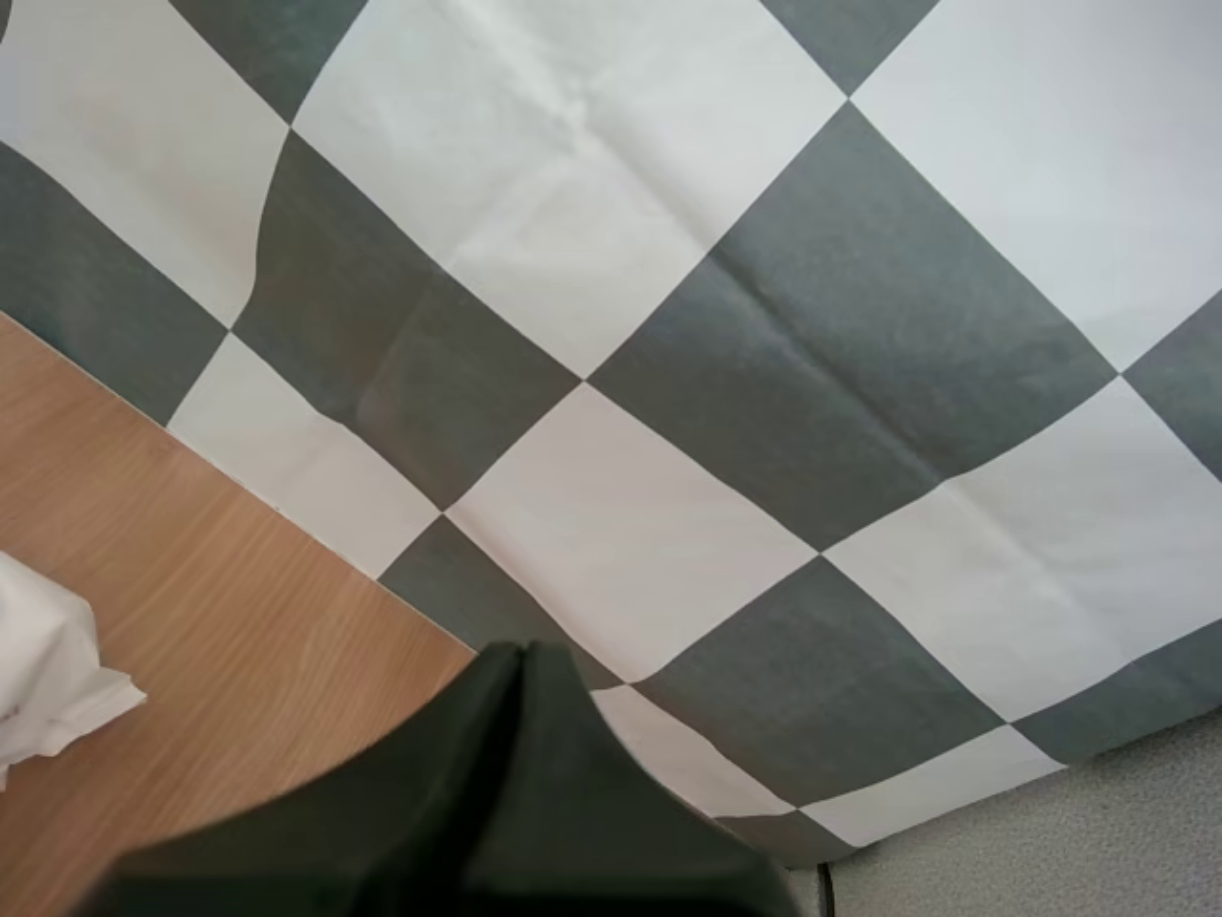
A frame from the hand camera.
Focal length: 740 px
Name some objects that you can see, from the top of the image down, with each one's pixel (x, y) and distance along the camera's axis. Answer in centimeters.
1. checkered paper sheet: [841, 383]; 31.9 cm
2. white plastic bag: [56, 690]; 29.0 cm

